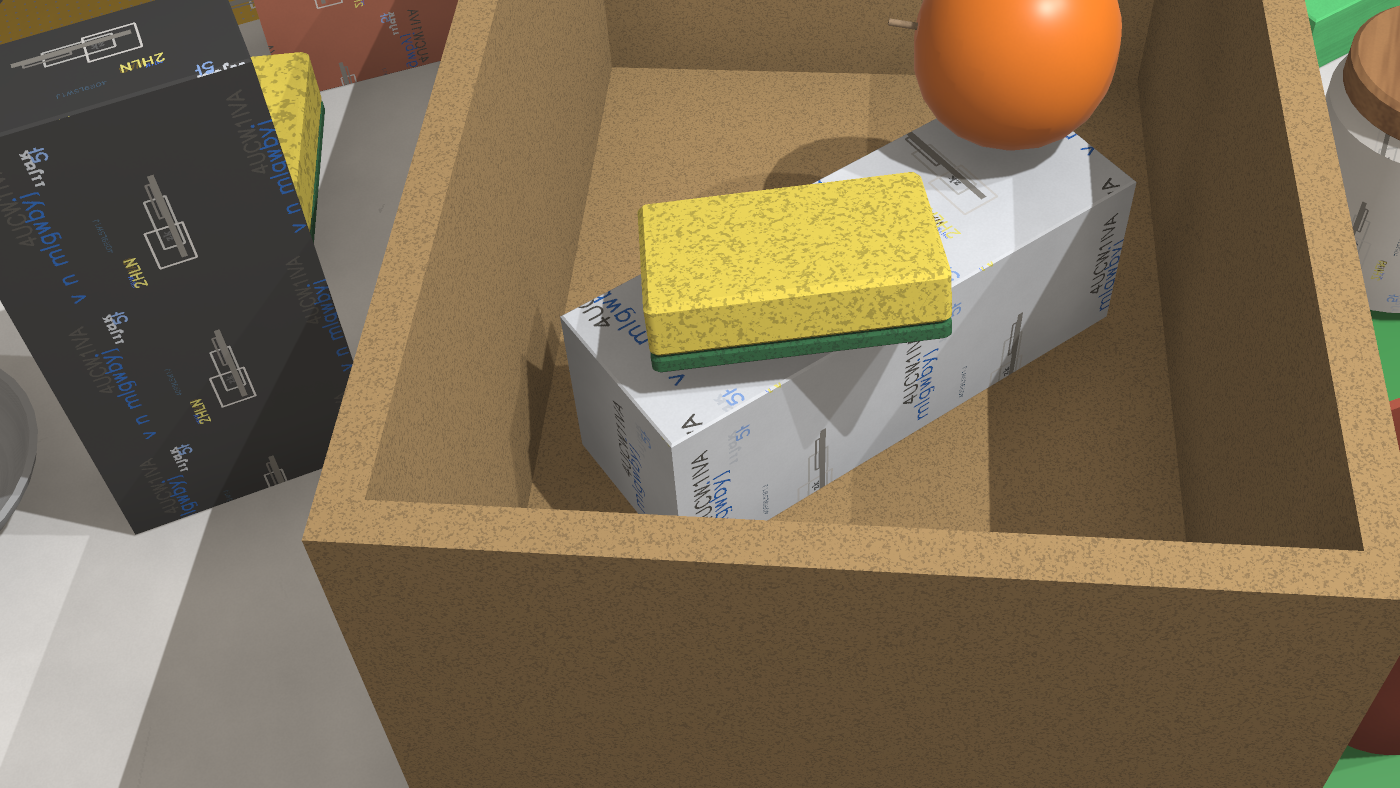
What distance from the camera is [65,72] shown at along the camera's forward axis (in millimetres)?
473

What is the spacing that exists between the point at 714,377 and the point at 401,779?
0.167 metres

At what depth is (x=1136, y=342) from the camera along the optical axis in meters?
0.631

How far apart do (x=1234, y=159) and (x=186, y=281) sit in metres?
0.338

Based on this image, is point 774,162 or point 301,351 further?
point 774,162

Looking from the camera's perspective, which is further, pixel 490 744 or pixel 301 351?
pixel 301 351

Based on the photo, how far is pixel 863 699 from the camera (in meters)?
0.426

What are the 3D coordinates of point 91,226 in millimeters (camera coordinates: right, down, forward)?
(-183, -50, 493)

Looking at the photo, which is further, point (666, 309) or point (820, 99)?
point (820, 99)

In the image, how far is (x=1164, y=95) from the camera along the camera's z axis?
0.655 metres

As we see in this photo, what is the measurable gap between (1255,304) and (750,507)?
0.184m

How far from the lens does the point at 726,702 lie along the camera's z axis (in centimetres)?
43.5

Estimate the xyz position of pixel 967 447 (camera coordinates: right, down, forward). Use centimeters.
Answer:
(9.9, 2.0, 60.4)

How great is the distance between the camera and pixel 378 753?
542 millimetres

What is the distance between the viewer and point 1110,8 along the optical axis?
548mm

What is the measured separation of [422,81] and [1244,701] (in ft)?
1.592

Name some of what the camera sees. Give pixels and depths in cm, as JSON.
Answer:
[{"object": "sponge", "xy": [792, 272], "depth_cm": 51.1}]

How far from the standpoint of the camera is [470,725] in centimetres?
46.0
